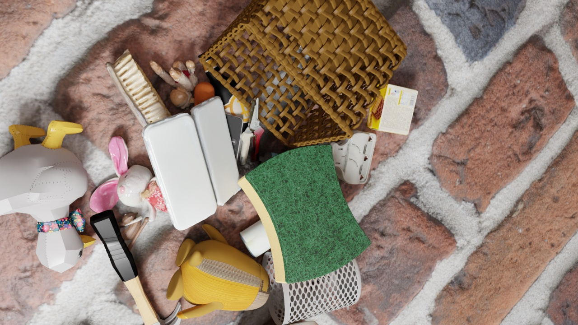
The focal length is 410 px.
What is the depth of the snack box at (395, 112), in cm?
95.7
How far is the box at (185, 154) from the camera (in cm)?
76.4
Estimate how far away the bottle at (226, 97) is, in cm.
83.6
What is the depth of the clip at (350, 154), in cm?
95.2
